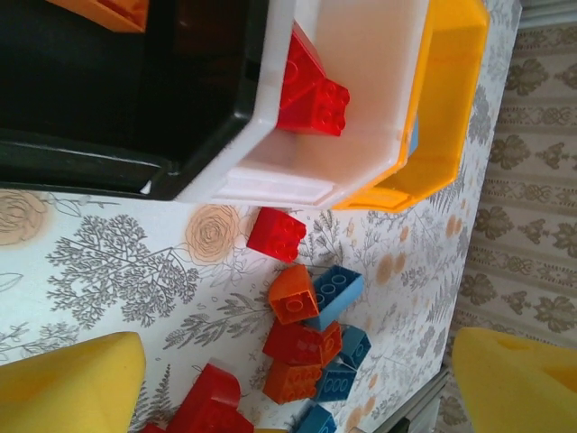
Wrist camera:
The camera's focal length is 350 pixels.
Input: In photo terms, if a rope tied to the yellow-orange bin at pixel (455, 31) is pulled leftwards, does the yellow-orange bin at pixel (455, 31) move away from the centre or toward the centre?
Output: toward the centre
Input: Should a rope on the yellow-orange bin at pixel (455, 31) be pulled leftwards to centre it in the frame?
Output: yes
